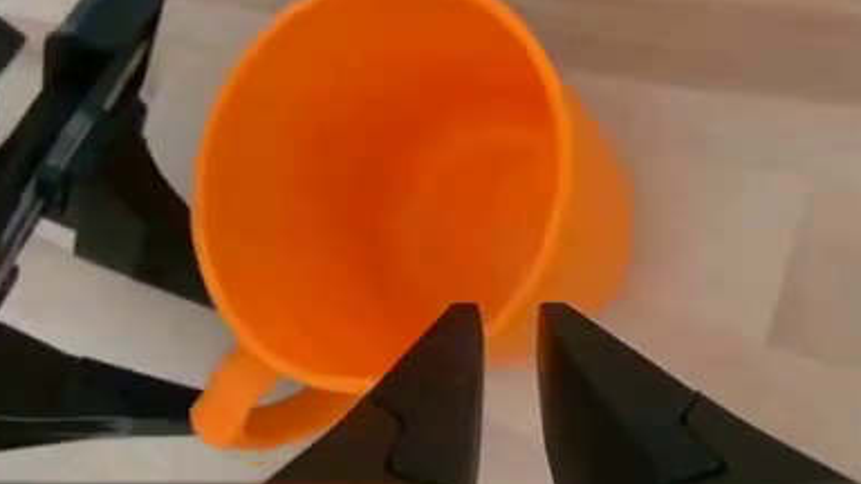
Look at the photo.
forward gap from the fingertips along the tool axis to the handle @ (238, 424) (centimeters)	4.5
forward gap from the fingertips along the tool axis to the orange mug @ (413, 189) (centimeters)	12.1
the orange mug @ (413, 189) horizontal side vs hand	left
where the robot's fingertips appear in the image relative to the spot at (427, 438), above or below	above
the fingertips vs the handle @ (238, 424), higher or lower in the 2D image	higher
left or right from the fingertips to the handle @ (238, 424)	left
